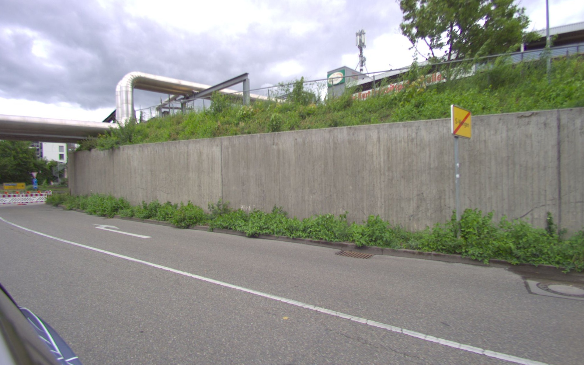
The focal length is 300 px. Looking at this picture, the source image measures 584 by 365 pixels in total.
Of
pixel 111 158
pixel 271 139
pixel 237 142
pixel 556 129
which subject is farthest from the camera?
pixel 111 158

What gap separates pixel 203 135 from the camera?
558 inches

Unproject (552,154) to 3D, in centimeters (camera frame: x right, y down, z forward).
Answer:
(541, -53, 620)

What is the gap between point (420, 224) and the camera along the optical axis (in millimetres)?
7671

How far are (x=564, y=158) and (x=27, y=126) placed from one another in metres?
25.7

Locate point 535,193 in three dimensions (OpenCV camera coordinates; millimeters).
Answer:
(5196, 245, 6351)

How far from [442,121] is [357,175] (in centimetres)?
250

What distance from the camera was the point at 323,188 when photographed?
366 inches

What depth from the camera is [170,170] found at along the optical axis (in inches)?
552

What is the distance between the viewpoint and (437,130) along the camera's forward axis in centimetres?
743

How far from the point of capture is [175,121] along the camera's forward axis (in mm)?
18688

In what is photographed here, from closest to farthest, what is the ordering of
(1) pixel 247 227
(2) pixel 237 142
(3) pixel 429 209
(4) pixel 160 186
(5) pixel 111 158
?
(3) pixel 429 209 < (1) pixel 247 227 < (2) pixel 237 142 < (4) pixel 160 186 < (5) pixel 111 158

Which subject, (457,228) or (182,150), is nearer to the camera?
(457,228)

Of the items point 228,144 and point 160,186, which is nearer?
point 228,144

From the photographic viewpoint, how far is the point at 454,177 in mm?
7188

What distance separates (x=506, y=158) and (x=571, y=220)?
163 centimetres

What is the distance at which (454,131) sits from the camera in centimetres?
719

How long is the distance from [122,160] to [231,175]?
9.23 m

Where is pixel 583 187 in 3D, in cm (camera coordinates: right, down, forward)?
(581, 12, 594)

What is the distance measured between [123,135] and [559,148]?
66.7ft

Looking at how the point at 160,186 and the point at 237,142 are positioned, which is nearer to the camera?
the point at 237,142

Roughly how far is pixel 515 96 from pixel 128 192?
1750 cm

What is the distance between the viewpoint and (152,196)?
15126 mm
